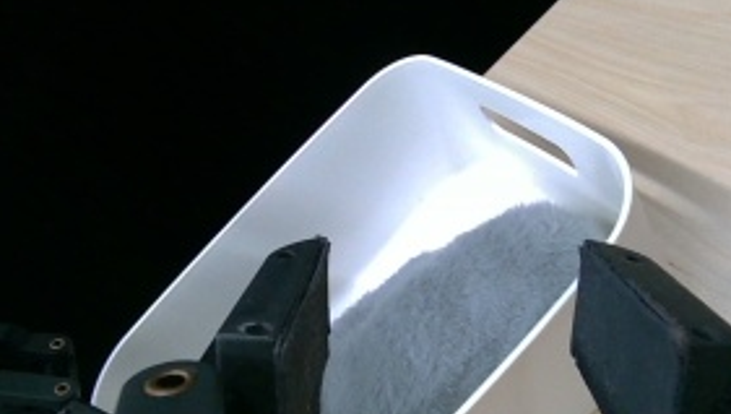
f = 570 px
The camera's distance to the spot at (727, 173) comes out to 26.7cm.
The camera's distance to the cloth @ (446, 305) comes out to 24.5cm.
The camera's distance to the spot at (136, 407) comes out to 6.3cm.
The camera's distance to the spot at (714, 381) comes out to 6.5cm.
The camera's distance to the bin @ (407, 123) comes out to 34.4cm.
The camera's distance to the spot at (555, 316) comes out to 17.4cm.
